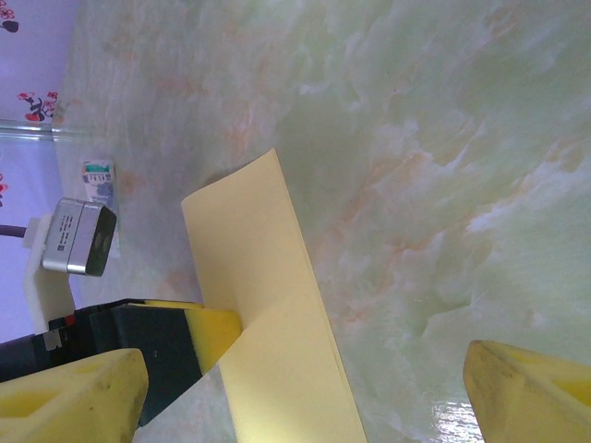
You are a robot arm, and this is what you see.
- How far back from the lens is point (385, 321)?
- 6.4 in
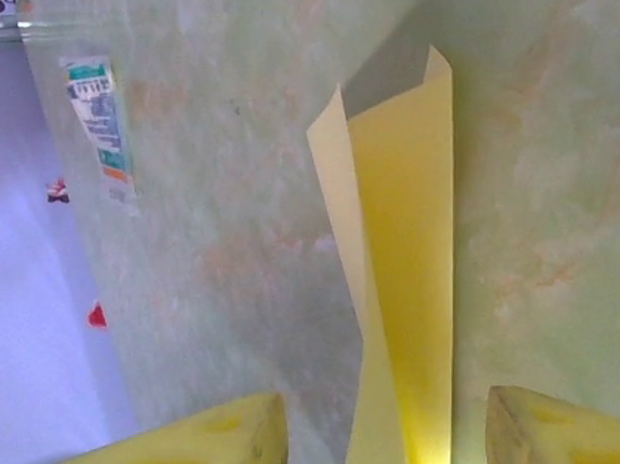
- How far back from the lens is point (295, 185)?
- 9.6 in
